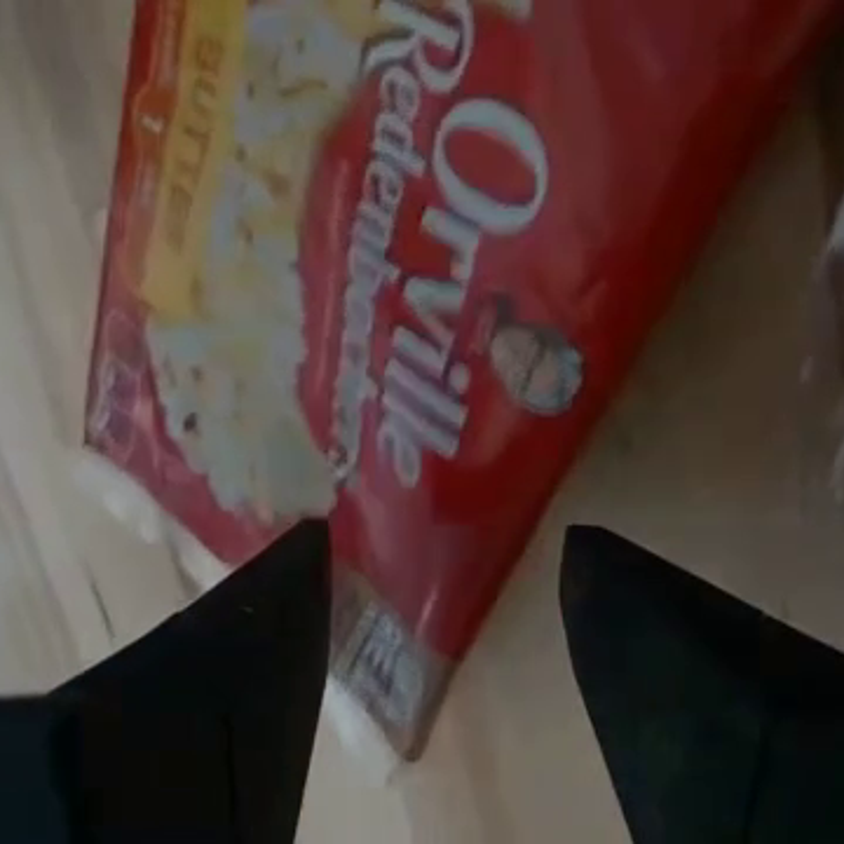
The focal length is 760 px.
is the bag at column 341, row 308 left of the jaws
yes

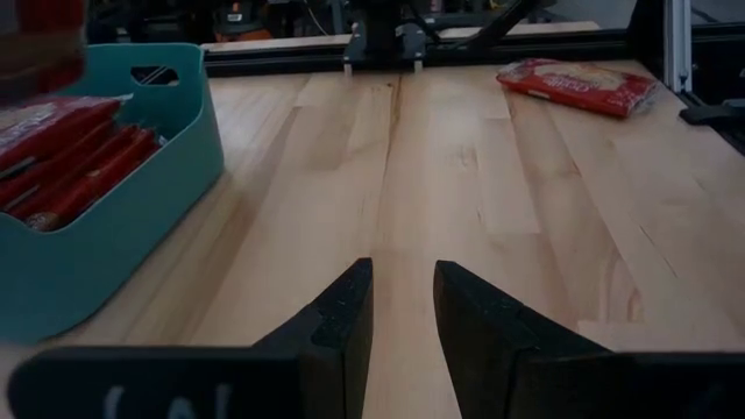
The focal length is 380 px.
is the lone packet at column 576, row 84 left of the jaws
no

